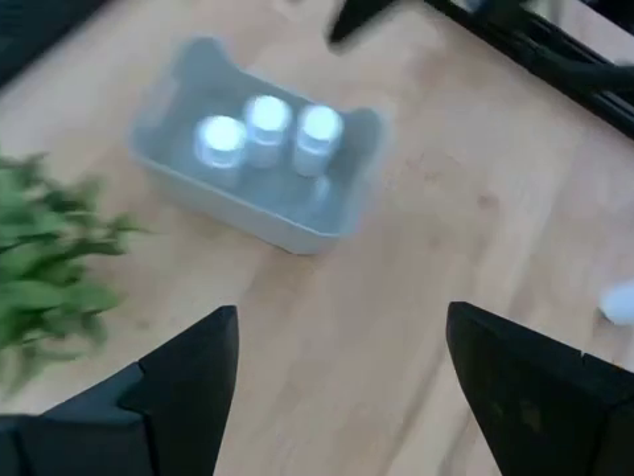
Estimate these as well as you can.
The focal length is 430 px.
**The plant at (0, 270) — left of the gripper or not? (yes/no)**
Yes.

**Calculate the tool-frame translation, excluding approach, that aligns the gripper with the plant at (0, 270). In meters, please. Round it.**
0.16 meters left / 0.03 meters down.

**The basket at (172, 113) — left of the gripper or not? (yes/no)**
Yes.

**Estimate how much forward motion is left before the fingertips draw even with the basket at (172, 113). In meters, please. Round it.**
0.31 meters forward.

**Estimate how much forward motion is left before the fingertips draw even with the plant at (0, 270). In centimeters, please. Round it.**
Approximately 10 centimeters.

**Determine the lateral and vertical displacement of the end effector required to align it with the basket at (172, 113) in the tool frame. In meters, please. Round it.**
0.13 meters left / 0.03 meters up.

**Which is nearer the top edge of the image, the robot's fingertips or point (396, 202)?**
Point (396, 202).

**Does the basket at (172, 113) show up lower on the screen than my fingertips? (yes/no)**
No.

